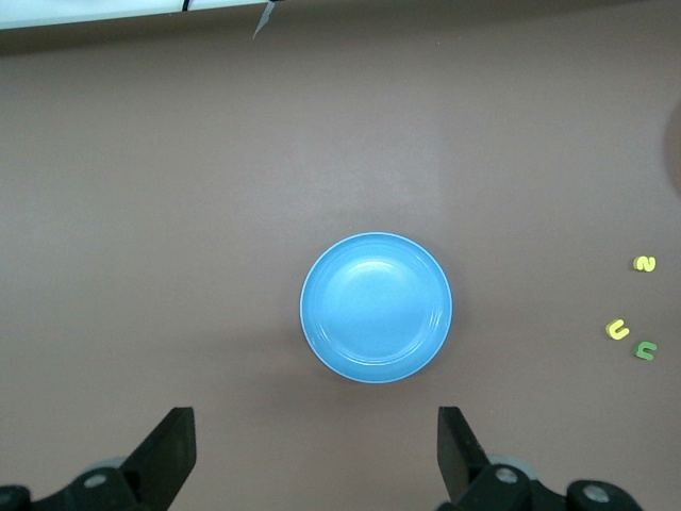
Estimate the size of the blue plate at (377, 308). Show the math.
True span ≈ 19.6 cm
Opposite edges: (322, 361), (429, 254)
Apparent span = √((429 − 322)² + (361 − 254)²) = 151 px
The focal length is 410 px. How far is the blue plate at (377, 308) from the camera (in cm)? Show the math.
Distance from the camera = focal length × true span ÷ apparent span = 410 × 19.6 ÷ 151 = 53.2 cm
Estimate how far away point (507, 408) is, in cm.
56.1
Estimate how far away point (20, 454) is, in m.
0.564
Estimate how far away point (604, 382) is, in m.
0.560
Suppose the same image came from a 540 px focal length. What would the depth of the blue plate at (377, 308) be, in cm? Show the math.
Distance from the camera = focal length × true span ÷ apparent span = 540 × 19.6 ÷ 151 = 70.1 cm
